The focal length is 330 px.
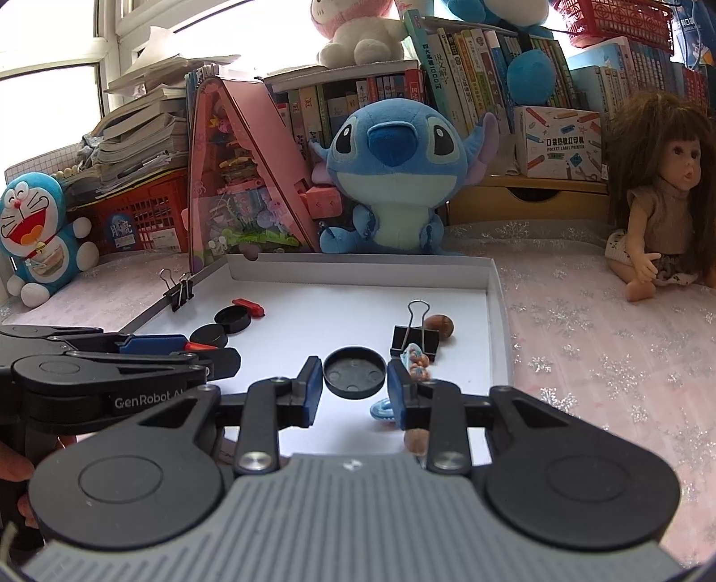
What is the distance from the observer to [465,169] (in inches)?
12.71

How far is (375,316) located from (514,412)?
0.220 m

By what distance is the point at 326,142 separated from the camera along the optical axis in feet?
1.484

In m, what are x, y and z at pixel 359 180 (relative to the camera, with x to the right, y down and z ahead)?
(0.006, -0.105, 0.324)

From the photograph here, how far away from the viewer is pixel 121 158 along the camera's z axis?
0.439m

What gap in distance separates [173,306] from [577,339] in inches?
14.89

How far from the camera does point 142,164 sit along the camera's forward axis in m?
0.433

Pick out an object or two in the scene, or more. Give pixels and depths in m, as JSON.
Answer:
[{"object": "black cap", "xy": [354, 373], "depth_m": 0.157}]

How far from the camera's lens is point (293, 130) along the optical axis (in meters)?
0.448

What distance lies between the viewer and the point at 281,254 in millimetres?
364

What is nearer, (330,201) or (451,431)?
(451,431)

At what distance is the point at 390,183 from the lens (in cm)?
31.3

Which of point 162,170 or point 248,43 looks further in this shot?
point 248,43

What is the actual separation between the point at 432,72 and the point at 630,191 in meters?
0.302

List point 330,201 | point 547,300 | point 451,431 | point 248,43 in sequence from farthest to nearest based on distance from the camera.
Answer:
point 248,43 → point 330,201 → point 547,300 → point 451,431

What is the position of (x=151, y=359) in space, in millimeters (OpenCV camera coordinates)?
(-91, 34, 127)

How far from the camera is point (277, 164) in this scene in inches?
13.93

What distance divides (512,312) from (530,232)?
0.168 metres
